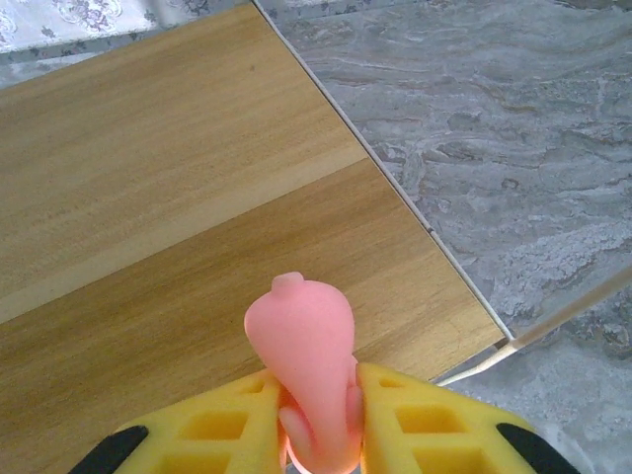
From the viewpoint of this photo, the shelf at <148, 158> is 154 millimetres away.
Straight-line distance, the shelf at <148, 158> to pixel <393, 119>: 269 millimetres.
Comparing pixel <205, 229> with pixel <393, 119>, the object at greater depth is pixel <393, 119>.
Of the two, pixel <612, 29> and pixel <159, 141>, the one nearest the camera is pixel <159, 141>.
